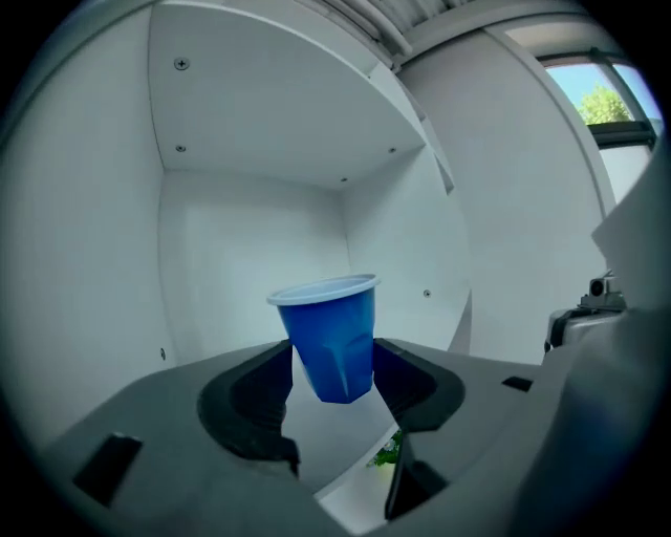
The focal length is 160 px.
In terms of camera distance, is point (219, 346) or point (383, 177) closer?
point (219, 346)

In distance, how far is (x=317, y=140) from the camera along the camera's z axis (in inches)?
8.18

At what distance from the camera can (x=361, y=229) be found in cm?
37.1

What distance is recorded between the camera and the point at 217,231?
0.723ft

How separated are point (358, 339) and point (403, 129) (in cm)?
29.3

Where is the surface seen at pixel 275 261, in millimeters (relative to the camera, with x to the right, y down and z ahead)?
(-110, -8, 283)

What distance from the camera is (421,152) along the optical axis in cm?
23.4

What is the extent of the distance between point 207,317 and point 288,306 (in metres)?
0.22

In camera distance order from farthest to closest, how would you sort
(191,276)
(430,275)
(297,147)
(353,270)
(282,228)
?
1. (353,270)
2. (282,228)
3. (430,275)
4. (297,147)
5. (191,276)

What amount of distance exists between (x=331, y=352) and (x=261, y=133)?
27.0cm

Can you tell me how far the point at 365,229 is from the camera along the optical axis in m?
0.36

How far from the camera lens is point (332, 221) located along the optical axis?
0.38 metres

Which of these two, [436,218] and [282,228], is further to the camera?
[282,228]

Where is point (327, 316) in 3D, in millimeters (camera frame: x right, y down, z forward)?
(-3, 25, 77)

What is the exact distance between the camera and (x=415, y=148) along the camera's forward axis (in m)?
0.24

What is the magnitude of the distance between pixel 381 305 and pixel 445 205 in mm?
246

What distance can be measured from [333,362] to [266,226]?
265 millimetres

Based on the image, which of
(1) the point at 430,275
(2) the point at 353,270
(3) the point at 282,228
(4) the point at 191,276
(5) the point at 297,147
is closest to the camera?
(4) the point at 191,276

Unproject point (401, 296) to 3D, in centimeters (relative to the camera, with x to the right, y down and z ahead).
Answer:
(13.8, 6.3, 31.3)

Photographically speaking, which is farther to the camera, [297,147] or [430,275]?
[430,275]

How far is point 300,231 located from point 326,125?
0.20 meters

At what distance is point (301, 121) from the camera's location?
16.5 centimetres

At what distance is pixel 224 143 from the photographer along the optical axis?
16.7cm
